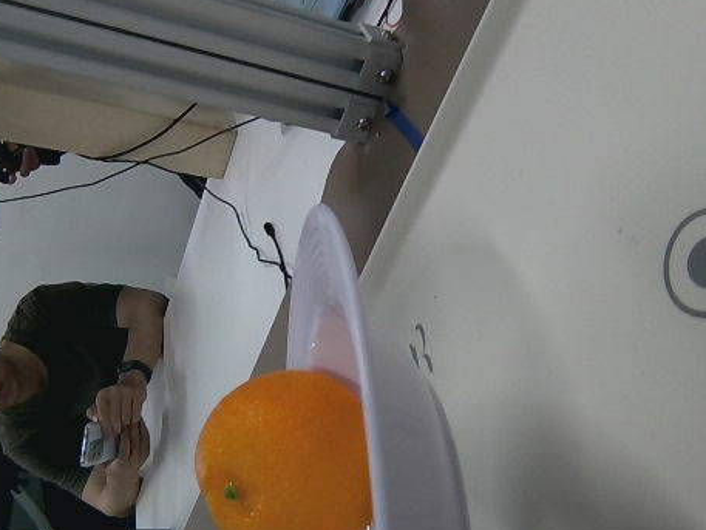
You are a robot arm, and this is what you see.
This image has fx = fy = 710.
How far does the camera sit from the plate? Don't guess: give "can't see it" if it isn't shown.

Maybe 15.5 cm.

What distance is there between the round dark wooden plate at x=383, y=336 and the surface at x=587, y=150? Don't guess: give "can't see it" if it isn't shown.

can't see it

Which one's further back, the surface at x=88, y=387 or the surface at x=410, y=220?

The surface at x=88, y=387 is the more distant one.

